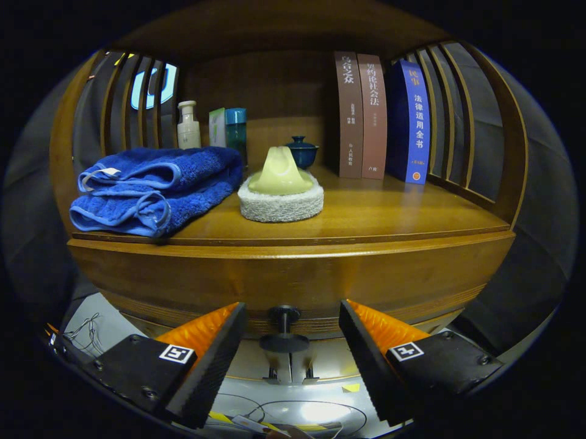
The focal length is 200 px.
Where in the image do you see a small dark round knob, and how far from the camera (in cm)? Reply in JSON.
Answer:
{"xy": [284, 317], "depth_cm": 12.2}

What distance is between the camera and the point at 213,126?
0.31m

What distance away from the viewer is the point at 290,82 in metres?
0.35

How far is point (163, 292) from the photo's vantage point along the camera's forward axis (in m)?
0.12

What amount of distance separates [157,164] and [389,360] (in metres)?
0.22

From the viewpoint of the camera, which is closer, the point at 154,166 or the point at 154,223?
the point at 154,223

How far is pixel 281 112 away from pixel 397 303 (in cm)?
45.5

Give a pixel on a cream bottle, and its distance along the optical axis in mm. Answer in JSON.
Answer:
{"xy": [188, 125], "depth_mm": 294}

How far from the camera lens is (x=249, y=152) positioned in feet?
1.42

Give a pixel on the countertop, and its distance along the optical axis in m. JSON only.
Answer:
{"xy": [385, 213], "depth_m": 0.166}

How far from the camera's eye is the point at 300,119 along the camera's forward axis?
40.1cm

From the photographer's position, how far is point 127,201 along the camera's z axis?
0.401 ft

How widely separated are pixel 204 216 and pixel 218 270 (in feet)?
0.23

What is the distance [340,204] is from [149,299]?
0.672ft

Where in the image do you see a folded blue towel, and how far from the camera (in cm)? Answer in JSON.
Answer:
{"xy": [156, 185], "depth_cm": 13.6}

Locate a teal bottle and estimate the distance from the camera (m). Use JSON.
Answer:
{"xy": [235, 132], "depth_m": 0.314}

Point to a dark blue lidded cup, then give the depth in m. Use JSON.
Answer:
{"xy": [301, 151], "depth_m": 0.317}

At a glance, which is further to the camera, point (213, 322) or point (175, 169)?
point (175, 169)

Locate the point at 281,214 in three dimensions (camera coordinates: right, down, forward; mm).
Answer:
(-9, -4, 145)

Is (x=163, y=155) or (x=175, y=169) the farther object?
(x=163, y=155)

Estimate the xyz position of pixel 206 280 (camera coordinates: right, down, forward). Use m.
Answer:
(-0.058, 0.046, 0.119)

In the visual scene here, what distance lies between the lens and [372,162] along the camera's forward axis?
0.29 m

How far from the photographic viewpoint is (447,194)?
23.4 cm
